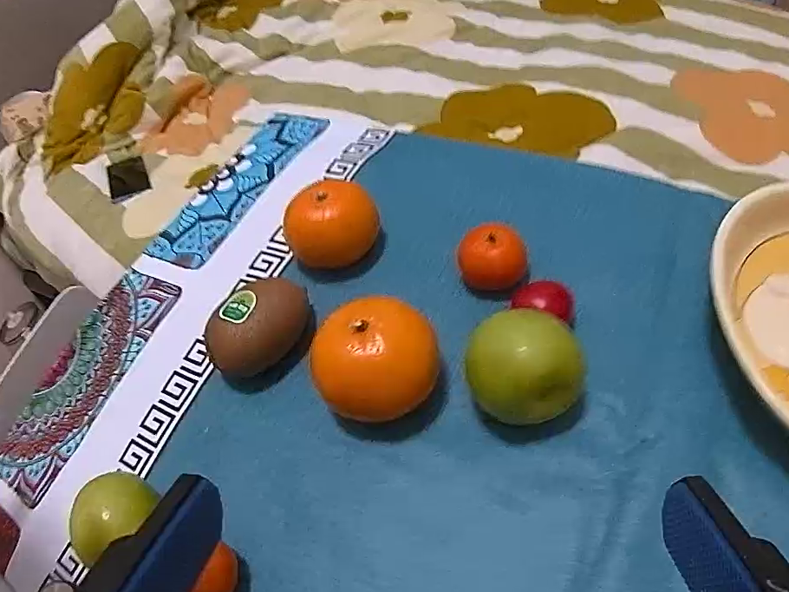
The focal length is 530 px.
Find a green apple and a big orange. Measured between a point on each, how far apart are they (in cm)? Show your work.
Green apple: at (525, 371), depth ≈ 21.4 cm
Big orange: at (376, 364), depth ≈ 22.7 cm
Offset in the image plane ≈ 6.2 cm
Depth offset = 22.7 − 21.4 = 1.3 cm
Straight-line distance = √(offset in the image plane² + depth offset²) = √(6.2² + 1.3²) = 6.3 cm
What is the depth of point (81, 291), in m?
0.308
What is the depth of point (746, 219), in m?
0.266
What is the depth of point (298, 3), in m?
1.024
